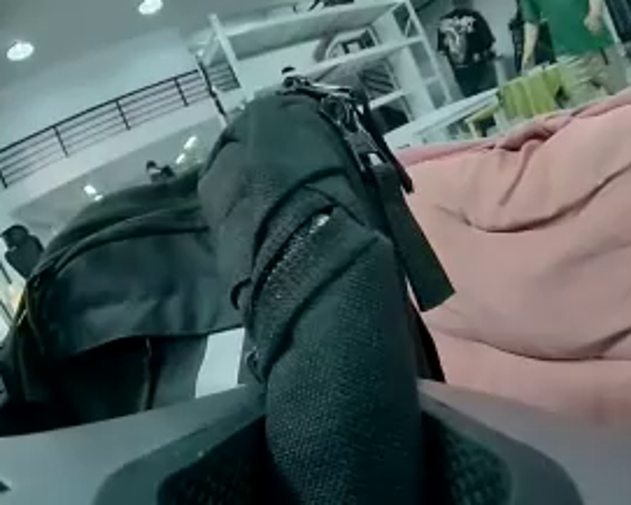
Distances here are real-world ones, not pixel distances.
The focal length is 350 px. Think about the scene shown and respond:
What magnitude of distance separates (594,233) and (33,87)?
8.824 metres

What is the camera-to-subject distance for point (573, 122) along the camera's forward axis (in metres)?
0.262

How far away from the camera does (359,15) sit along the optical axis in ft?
8.927

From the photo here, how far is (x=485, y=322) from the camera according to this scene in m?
0.340

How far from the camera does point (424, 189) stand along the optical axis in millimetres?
398

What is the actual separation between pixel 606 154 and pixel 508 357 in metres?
0.219

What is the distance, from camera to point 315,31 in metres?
2.726

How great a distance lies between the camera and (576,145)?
248 millimetres

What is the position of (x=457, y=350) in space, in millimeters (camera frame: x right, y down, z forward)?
(162, 116, 385)

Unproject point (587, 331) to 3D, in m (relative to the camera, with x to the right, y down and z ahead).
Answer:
(0.229, 0.073, 0.250)

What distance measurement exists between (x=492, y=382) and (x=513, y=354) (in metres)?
0.036

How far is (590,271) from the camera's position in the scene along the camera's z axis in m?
0.241

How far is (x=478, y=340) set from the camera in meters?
0.364

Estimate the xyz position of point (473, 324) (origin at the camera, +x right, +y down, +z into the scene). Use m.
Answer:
(0.169, 0.081, 0.356)

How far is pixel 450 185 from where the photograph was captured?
36.2 centimetres

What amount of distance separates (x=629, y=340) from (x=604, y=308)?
3.5 cm
